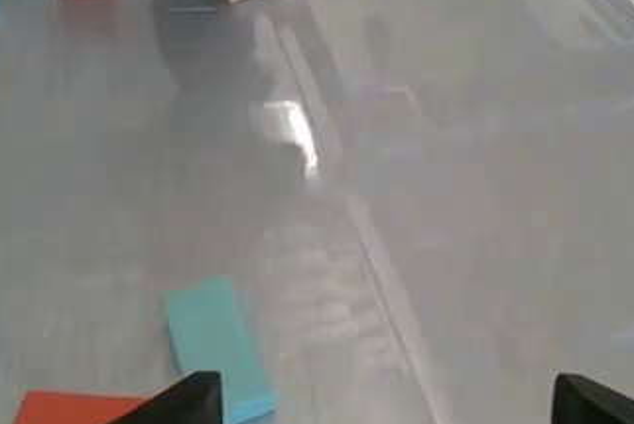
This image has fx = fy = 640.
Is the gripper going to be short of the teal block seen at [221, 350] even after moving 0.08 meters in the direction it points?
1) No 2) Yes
2)
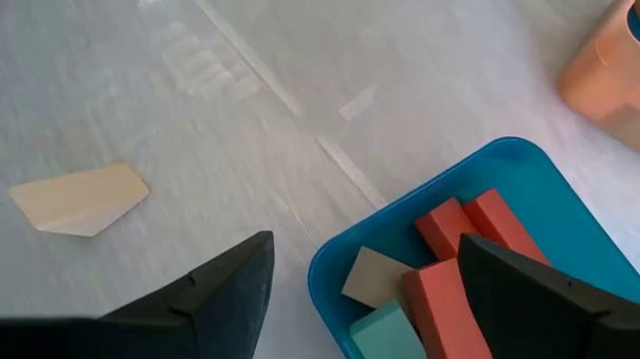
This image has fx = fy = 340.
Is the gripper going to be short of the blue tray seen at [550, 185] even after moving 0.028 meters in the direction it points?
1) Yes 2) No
1)
